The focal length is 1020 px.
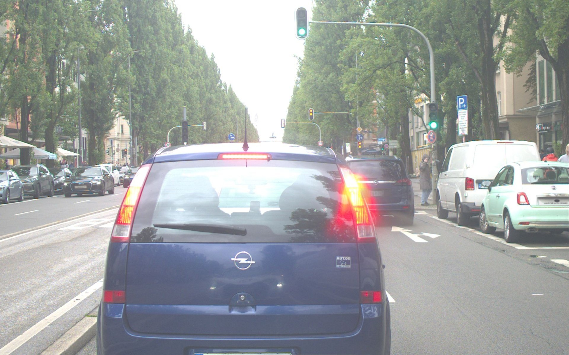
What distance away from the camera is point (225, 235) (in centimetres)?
547

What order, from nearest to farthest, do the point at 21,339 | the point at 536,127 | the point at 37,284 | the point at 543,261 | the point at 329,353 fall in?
1. the point at 329,353
2. the point at 21,339
3. the point at 37,284
4. the point at 543,261
5. the point at 536,127

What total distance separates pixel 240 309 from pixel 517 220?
1399 cm

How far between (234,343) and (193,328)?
235 millimetres

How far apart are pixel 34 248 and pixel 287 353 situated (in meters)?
11.7

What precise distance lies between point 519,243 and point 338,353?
44.8 feet

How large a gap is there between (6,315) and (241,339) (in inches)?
188

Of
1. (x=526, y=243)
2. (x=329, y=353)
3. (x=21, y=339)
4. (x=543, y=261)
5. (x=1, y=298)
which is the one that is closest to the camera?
(x=329, y=353)

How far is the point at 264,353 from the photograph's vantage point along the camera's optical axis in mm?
5237

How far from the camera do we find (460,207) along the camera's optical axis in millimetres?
24238

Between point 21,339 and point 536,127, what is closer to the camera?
point 21,339

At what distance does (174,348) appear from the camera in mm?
5287

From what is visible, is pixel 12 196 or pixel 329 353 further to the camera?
pixel 12 196

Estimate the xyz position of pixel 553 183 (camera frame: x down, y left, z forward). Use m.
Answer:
(0.17, -4.89, 18.35)

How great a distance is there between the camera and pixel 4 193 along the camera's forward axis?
41.6 metres

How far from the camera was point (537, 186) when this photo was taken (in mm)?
18348

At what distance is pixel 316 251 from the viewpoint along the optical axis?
5350mm

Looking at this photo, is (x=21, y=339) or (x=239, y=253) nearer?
(x=239, y=253)

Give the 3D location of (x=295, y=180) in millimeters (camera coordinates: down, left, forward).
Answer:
(36, -68, 5521)

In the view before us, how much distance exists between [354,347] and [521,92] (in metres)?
68.7

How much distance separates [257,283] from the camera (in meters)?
5.32

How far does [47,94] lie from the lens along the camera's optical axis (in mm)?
68380

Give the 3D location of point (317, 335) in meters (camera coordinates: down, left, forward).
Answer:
(0.84, -0.18, 5.33)
